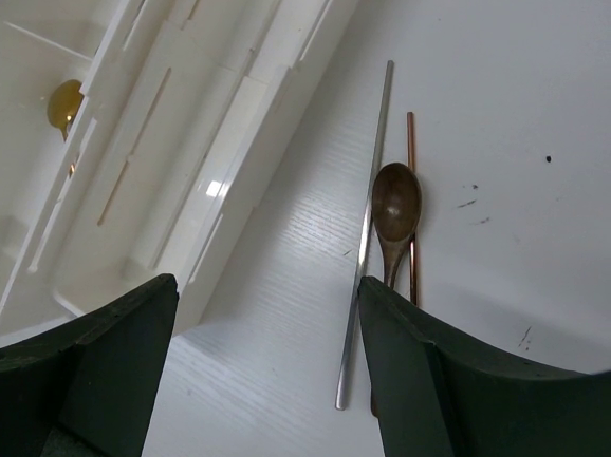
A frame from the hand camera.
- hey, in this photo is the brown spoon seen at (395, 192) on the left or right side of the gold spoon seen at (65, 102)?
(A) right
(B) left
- (A)
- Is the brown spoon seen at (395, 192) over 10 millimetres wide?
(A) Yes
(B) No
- (A)
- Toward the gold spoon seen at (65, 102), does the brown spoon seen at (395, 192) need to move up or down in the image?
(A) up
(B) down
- (A)
